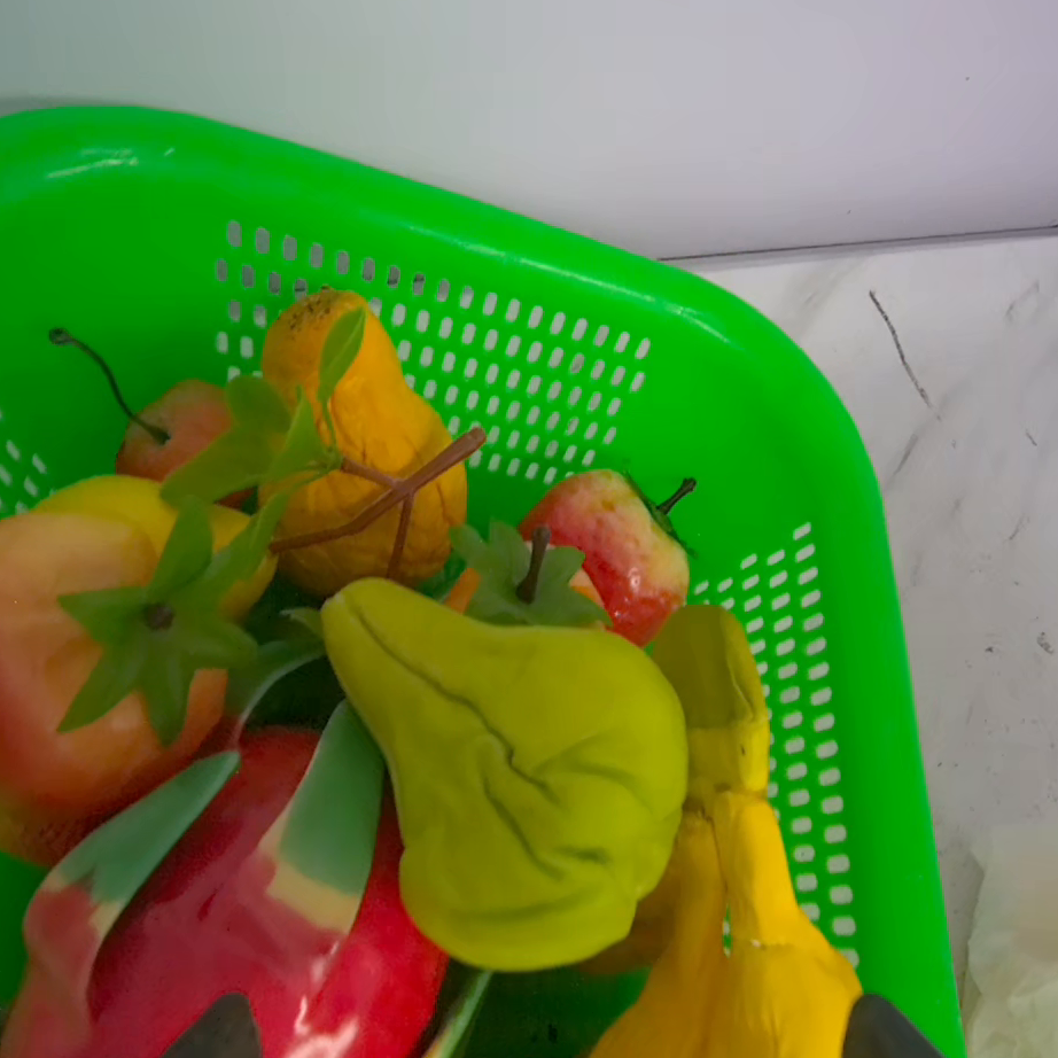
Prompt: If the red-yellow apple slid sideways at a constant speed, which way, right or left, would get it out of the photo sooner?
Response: left

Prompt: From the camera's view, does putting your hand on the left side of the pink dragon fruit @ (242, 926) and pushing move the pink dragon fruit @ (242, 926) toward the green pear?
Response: yes

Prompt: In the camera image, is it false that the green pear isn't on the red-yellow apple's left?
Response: no

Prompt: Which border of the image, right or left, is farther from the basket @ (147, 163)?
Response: right

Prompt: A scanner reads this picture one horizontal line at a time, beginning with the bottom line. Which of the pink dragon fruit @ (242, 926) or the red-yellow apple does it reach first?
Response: the pink dragon fruit

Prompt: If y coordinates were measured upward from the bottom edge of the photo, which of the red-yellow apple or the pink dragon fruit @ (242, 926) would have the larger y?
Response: the red-yellow apple

